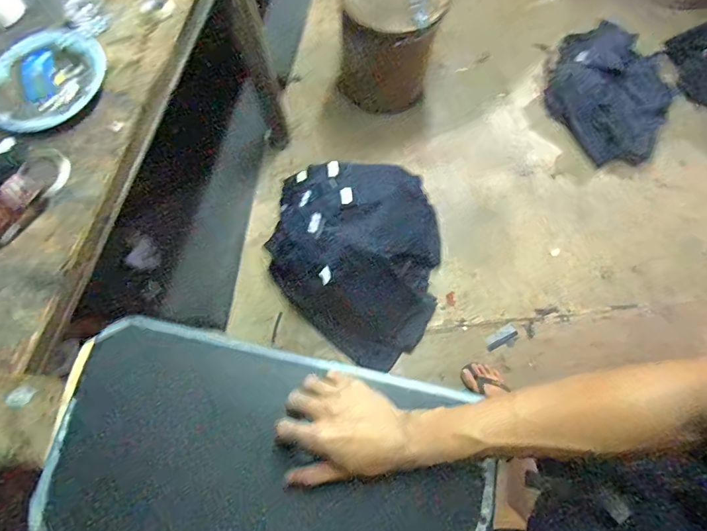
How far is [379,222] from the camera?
1380mm

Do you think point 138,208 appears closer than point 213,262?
Yes

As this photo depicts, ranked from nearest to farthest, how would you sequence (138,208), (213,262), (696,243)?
(138,208) < (213,262) < (696,243)

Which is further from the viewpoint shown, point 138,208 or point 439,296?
point 439,296

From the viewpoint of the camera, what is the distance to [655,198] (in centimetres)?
165.8

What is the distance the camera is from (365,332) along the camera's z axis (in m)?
1.376

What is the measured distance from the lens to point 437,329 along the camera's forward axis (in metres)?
1.426

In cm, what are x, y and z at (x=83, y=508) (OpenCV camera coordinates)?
(-30.8, 27.6, 49.3)

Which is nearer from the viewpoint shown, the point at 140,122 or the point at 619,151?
the point at 140,122

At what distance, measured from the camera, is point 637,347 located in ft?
4.535

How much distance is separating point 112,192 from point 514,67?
1.735 m

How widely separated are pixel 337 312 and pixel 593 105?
4.494 feet

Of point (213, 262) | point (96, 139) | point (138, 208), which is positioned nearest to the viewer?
point (96, 139)

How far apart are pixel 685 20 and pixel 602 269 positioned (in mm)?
1474

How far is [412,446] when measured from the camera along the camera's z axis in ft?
1.348

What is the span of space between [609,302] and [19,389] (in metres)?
1.668

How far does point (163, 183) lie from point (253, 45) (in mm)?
603

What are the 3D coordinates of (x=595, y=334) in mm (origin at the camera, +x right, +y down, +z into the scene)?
(813, 232, 1419)

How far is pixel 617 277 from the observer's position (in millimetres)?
1530

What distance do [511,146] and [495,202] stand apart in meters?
0.240

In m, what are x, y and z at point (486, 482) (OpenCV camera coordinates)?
(0.147, 0.239, 0.471)

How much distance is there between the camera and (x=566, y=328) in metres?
1.435

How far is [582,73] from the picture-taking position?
1698mm
